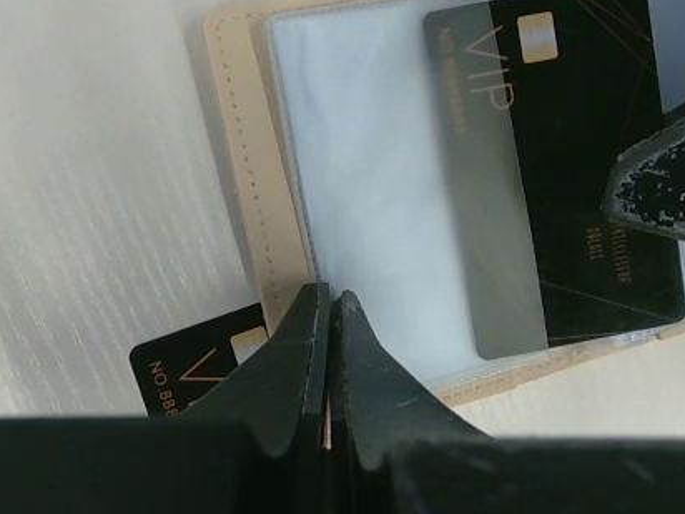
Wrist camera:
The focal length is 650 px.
The surface at <534, 276> — depth? No need to be exact. Roughly 0.16 metres.
camera to the surface at <421, 235> distance pls
No need to be exact. Roughly 0.16 metres.
So how far is the surface at <421, 235> from the surface at <492, 415>? No need to be exact. Roughly 0.05 metres.
I'm trying to tell which is farther from the camera, the surface at <492, 415> or the surface at <4, 353>. The surface at <492, 415>.
Which is closer to where the photo was taken from, the surface at <665, 222> or the surface at <424, 105>? The surface at <665, 222>.
Give me the depth of the surface at <42, 74>. No need to be exact. Roughly 0.14 metres.
